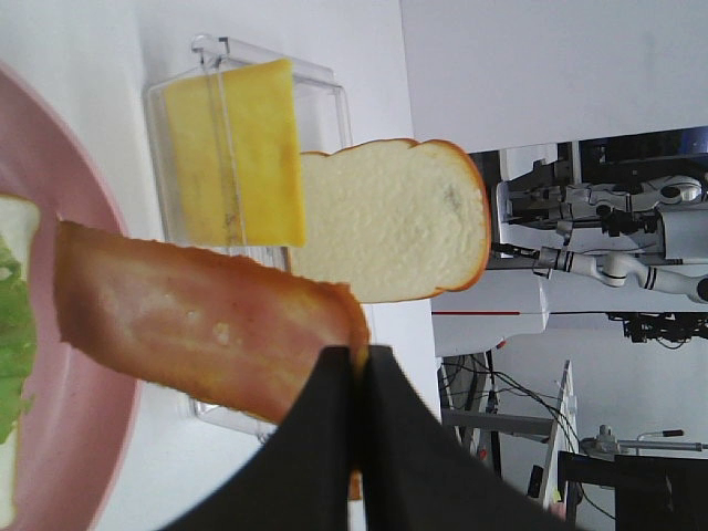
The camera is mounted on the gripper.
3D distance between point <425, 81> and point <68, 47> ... 0.453 m
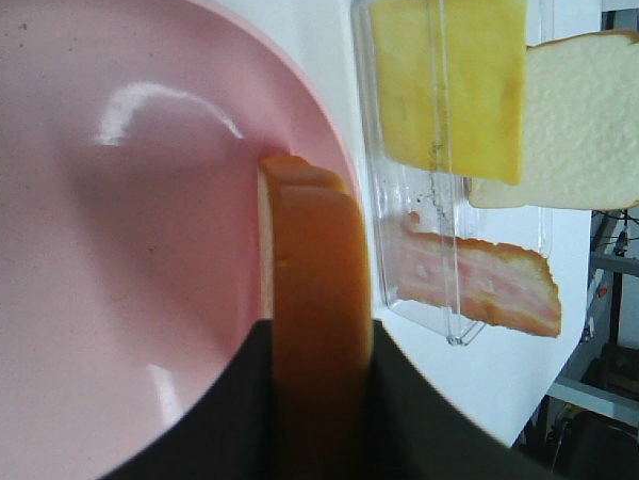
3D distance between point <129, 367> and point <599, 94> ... 0.276 m
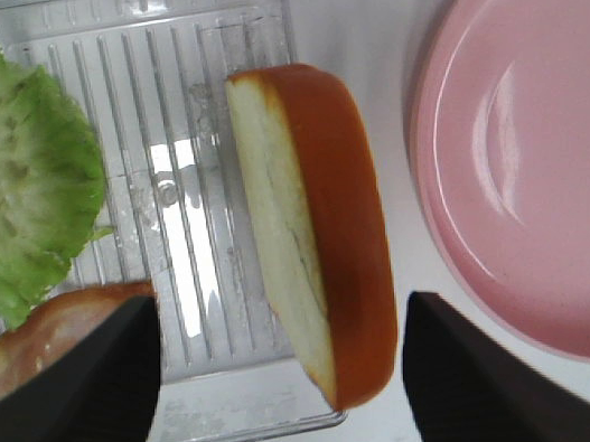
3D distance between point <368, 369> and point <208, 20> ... 0.175 m
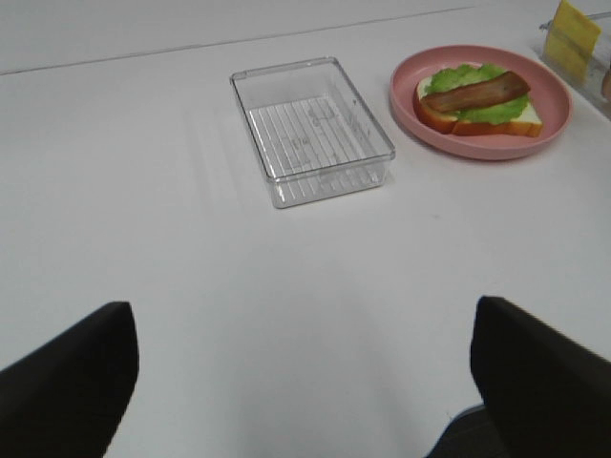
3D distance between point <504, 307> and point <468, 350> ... 0.296 m
